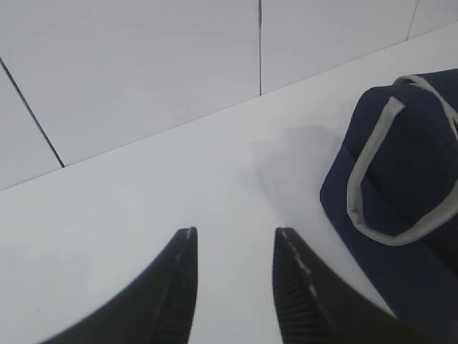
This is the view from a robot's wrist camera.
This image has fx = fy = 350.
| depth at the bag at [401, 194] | 34.8 centimeters |
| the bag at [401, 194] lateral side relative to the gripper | Right |
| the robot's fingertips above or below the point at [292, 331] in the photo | Above |
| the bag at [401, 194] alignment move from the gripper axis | 16.5 centimeters right, then 8.0 centimeters down |
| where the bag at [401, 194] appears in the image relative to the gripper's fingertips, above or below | Above |
